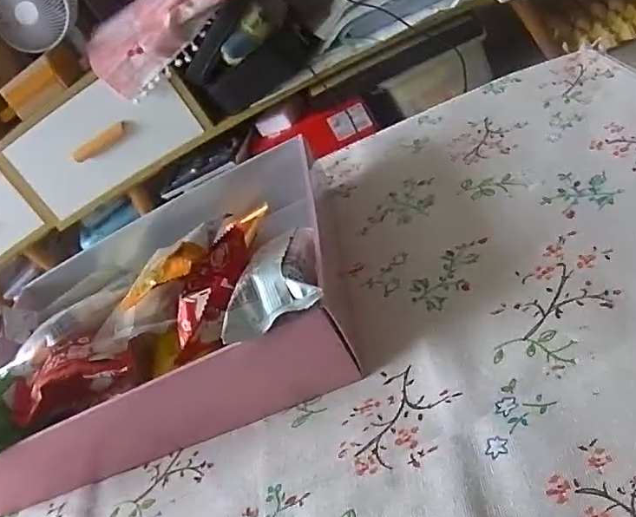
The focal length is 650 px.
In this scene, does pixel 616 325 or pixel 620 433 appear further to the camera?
pixel 616 325

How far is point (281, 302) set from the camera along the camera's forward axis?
0.865ft

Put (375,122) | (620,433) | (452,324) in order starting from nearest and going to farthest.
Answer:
(620,433) < (452,324) < (375,122)

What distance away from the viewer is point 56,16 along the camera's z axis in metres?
1.106

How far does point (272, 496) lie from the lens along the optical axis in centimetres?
25.0

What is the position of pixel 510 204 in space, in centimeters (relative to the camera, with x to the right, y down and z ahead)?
(10.0, -3.1, 32.9)

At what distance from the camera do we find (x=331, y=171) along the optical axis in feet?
1.507

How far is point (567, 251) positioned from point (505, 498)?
0.410 feet

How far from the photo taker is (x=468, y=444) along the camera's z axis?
224 millimetres

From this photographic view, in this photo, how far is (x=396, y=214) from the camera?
36.9 centimetres

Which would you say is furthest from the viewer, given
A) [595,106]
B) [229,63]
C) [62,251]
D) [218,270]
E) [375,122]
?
[62,251]

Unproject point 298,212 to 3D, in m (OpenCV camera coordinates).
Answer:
(-0.012, -0.031, 0.427)

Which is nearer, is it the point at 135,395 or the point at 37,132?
the point at 135,395

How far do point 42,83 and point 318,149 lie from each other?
1.693 feet

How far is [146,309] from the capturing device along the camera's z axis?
0.328 meters

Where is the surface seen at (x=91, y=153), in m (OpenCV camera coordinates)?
(-0.411, -0.206, 1.139)

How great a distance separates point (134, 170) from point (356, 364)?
98.9cm

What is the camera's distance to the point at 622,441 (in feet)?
0.632

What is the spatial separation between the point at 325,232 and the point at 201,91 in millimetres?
857

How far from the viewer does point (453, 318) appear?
28.1 cm

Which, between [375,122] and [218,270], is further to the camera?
[375,122]

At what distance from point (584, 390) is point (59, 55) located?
1.137 meters

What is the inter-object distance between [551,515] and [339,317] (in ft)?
0.419
